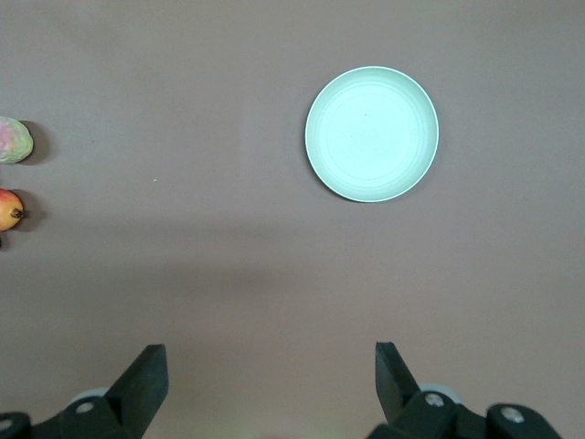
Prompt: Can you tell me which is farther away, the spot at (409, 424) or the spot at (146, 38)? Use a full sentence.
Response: Of the pair the spot at (409, 424) and the spot at (146, 38), the one farther out is the spot at (146, 38).

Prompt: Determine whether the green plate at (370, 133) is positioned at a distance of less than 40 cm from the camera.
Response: no

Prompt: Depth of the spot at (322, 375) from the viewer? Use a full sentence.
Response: The camera is separated from the spot at (322, 375) by 66.7 cm.

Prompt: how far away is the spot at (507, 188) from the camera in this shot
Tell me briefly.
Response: The depth at the spot at (507, 188) is 61.6 cm.

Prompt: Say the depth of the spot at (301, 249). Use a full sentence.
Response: Looking through the camera, the spot at (301, 249) is about 64.0 cm away.

